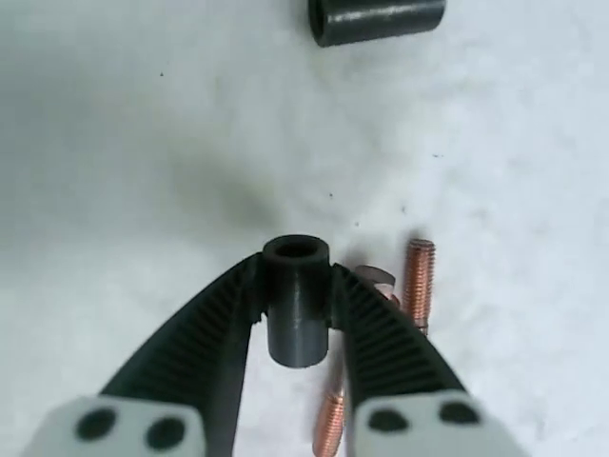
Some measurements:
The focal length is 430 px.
gripper aperture needed for the upright sleeve located at (296, 324)?
(1) 1.5 in (2) 2.8 in (3) 0.4 in (4) 0.8 in
Answer: 4
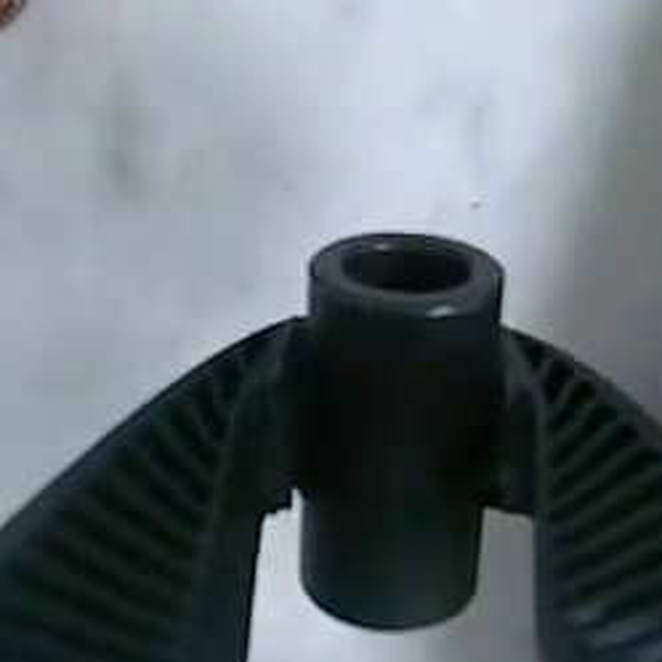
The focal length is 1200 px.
gripper aperture needed for the black sleeve located at (402, 447)?
(1) 1.4 in (2) 2.3 in (3) 0.8 in
Answer: 3
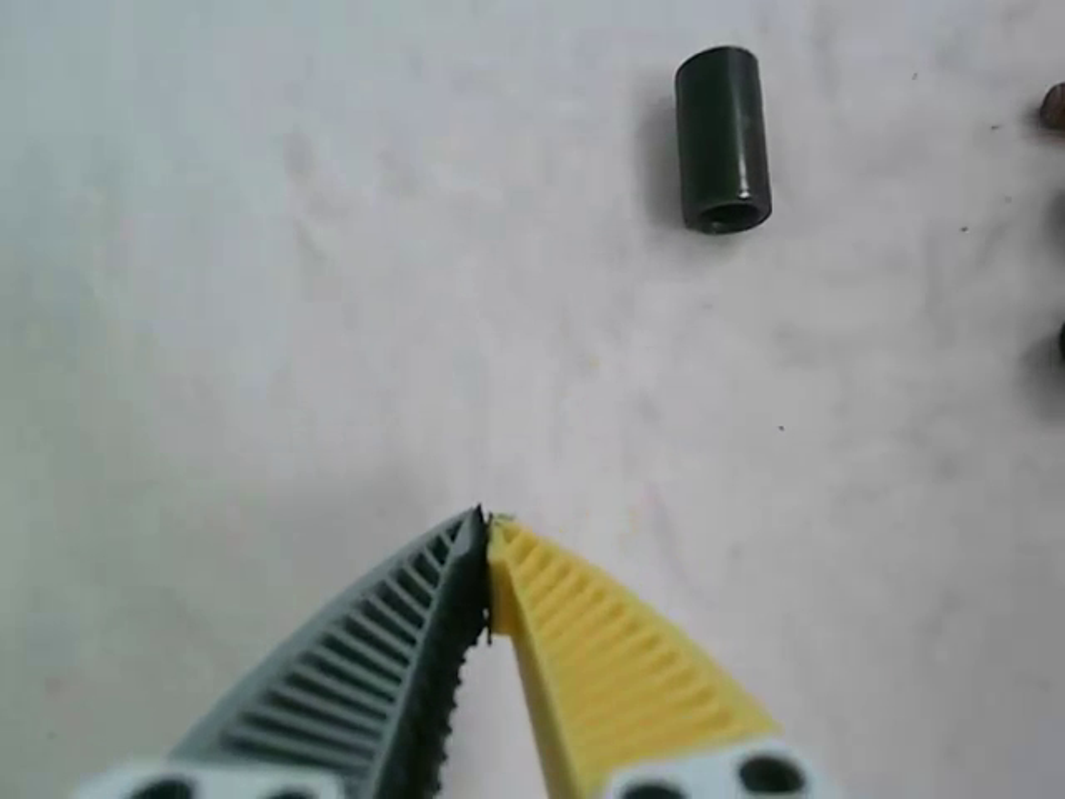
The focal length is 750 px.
gripper aperture needed for the lone sleeve located at (724, 137)?
Answer: 0.7 in.
